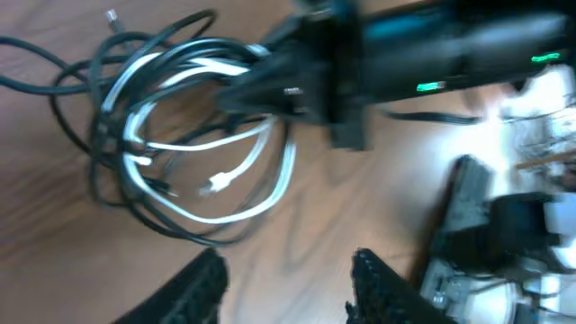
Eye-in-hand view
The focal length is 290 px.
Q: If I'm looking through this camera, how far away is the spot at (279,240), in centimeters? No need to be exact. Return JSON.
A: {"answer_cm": 37}
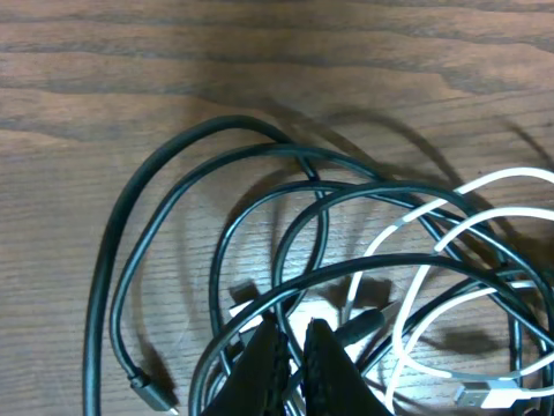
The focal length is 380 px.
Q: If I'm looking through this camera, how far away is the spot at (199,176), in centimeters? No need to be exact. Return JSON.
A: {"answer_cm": 16}
